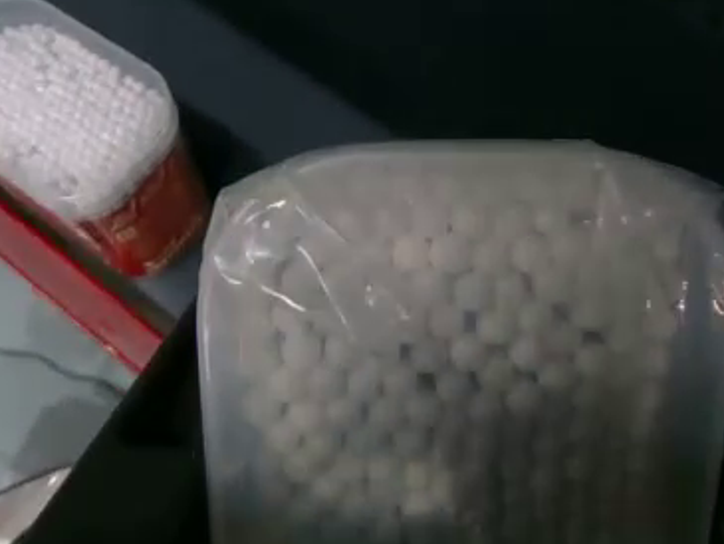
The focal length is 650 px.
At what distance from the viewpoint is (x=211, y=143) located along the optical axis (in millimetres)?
331

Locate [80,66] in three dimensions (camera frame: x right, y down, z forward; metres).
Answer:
(-0.103, -0.076, 0.246)

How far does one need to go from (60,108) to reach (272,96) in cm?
12.4

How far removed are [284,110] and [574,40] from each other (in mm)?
158

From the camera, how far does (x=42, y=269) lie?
1.023ft

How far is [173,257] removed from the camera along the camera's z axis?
29.3 centimetres

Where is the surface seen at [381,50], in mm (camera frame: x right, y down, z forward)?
(11, -118, 347)

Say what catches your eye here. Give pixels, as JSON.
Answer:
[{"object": "held tub", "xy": [459, 386]}]

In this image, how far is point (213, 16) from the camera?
1.186ft

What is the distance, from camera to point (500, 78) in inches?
13.30

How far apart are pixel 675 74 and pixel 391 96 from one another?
0.15 meters

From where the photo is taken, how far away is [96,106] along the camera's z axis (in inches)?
9.33

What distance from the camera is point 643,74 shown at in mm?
338

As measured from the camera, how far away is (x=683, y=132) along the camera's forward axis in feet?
1.07

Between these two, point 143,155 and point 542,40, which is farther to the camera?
point 542,40

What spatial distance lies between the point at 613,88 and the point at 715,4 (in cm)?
6.5

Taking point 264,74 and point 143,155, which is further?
point 264,74
